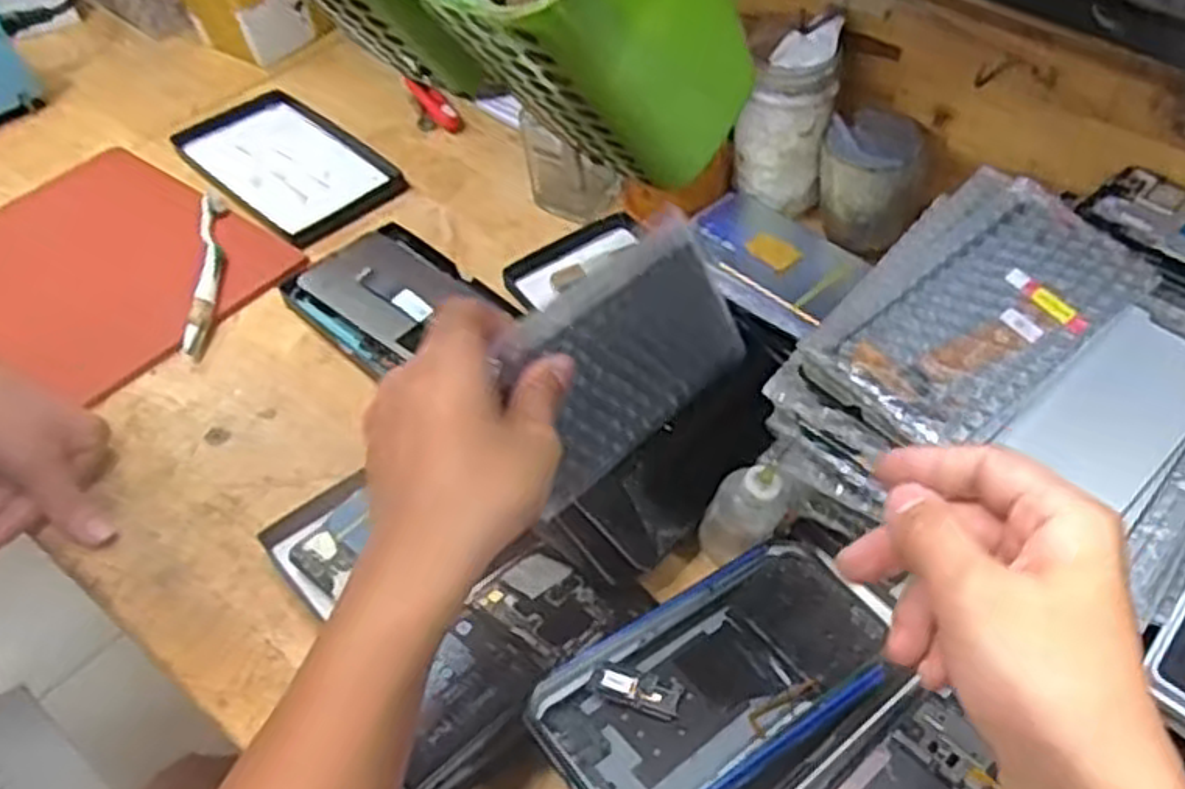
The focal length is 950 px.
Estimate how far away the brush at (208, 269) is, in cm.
68.9
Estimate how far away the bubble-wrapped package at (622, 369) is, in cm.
48.7
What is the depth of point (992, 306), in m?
0.449
